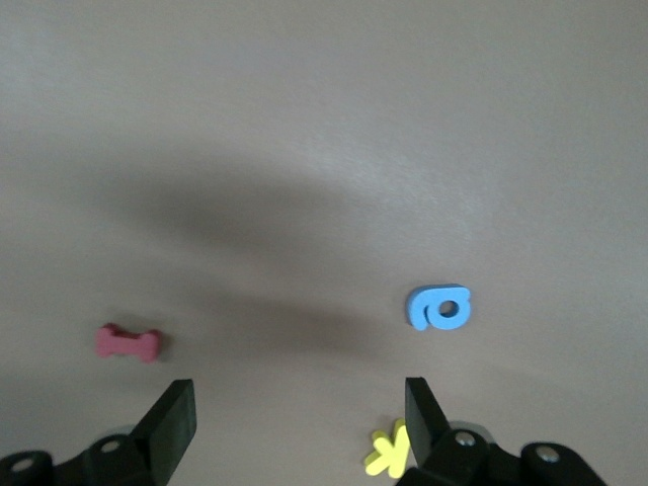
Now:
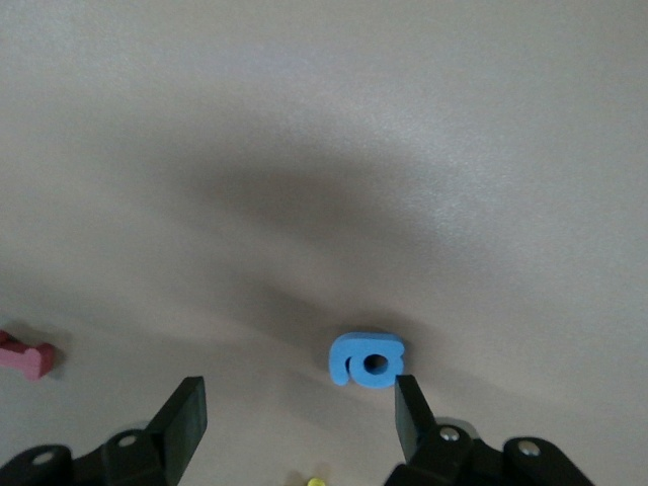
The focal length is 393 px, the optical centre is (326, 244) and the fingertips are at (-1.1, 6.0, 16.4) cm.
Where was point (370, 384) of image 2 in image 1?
[446, 326]
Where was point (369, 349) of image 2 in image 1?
[442, 297]
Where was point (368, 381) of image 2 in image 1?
[444, 324]
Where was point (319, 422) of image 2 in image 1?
[406, 364]
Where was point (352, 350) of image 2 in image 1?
[428, 299]
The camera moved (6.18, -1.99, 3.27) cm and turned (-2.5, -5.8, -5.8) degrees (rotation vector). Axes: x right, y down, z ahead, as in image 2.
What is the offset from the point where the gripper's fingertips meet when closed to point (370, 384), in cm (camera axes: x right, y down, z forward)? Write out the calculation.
Match in image 1: (446, 326)
Lens distortion: small
Without the rotation = (446, 326) rotated by (2.5, 5.8, 5.8) degrees = (481, 325)
Parallax in x = 481 - 370 = 111 px
Pixels from centre = 481 - 326 = 155 px
Depth = (focal length * move right - pixels from centre * move ahead) / parallax = (393 * 6.18 - 155 * 3.27) / 111 = (2428.74 - 506.85) / 111 = 1921.89 / 111 = 17.3 cm
Right of the camera = (x - centre x) * depth / focal length = (370 - 326) * 17.3 / 393 = 1.9 cm
Down from the camera = (y - centre y) * depth / focal length = (384 - 244) * 17.3 / 393 = 6.2 cm
From the fingertips = (right, down, depth) - fingertips = (1.9, 6.2, 17.3) - (-1.1, 6.0, 16.4) = (3.0, 0.2, 0.9) cm
Would the fingertips close on that exact spot? maybe
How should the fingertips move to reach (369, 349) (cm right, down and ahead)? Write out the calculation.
Match in image 1: (442, 297)
Lens distortion: small
Without the rotation = (442, 297) rotated by (2.5, 5.8, 5.8) degrees = (481, 295)
Parallax in x = 481 - 369 = 112 px
Pixels from centre = 481 - 326 = 155 px
Depth = (focal length * move right - pixels from centre * move ahead) / parallax = (393 * 6.18 - 155 * 3.27) / 112 = (2428.74 - 506.85) / 112 = 1921.89 / 112 = 17.2 cm
Right of the camera = (x - centre x) * depth / focal length = (369 - 326) * 17.2 / 393 = 1.9 cm
Down from the camera = (y - centre y) * depth / focal length = (349 - 244) * 17.2 / 393 = 4.6 cm
From the fingertips = (right, down, depth) - fingertips = (1.9, 4.6, 17.2) - (-1.1, 6.0, 16.4) = (3.0, -1.4, 0.8) cm
Would the fingertips close on that exact spot? maybe
